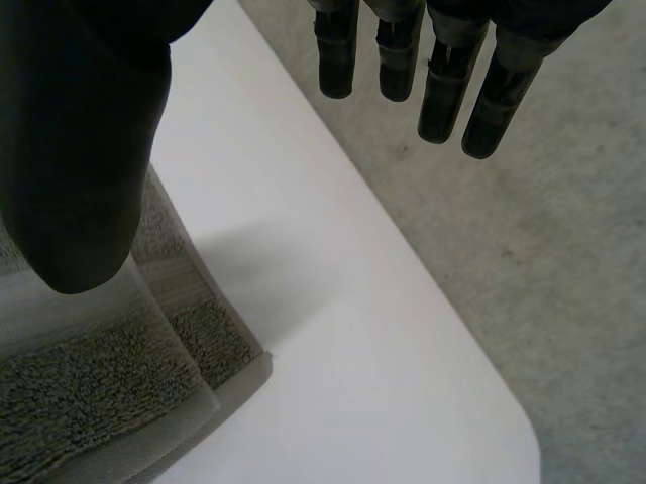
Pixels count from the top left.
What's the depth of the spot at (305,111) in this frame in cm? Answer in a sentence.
Its depth is about 58.5 cm.
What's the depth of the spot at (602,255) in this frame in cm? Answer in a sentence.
Its depth is about 48.0 cm.
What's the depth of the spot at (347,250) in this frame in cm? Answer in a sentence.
Its depth is about 43.7 cm.
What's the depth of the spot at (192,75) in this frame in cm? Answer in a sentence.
Its depth is about 40.8 cm.
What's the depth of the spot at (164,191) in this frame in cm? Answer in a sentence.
Its depth is about 28.6 cm.
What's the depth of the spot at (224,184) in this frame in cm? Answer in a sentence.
Its depth is about 34.5 cm.
